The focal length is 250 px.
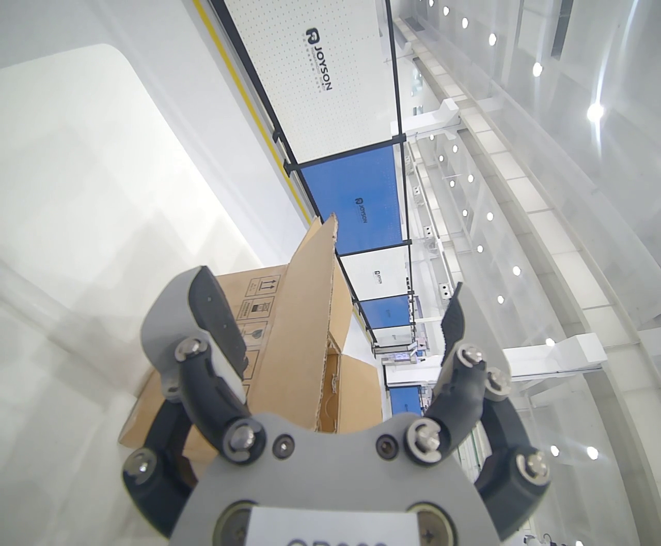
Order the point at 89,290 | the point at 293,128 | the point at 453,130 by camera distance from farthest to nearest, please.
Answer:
1. the point at 453,130
2. the point at 293,128
3. the point at 89,290

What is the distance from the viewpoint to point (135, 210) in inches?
12.22

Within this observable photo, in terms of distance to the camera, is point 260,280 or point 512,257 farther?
point 512,257

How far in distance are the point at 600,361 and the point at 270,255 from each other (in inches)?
237.65

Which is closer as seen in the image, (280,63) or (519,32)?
(280,63)

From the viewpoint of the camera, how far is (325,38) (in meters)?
1.653

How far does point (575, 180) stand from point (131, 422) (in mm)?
6643

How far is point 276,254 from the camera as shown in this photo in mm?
1983

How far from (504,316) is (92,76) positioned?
7.451 metres

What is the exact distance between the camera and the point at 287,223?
2289mm

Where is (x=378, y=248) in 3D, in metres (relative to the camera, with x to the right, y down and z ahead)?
(0.575, -0.340, 3.422)

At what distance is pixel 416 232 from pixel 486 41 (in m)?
5.018

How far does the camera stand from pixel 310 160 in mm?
2418

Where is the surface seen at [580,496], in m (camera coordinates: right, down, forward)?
(4.764, 4.390, 4.130)

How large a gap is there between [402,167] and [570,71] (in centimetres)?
436.7

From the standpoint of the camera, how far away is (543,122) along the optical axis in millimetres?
4760

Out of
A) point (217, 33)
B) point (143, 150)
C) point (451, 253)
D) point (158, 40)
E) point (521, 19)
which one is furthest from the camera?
point (451, 253)

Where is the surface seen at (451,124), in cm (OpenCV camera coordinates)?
(290.9, -380.0, 616.5)

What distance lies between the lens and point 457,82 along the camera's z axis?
22.107ft

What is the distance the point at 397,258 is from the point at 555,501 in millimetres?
6007

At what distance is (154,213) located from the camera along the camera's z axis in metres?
0.338

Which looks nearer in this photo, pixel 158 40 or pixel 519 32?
pixel 158 40

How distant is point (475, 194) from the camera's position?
21.821ft
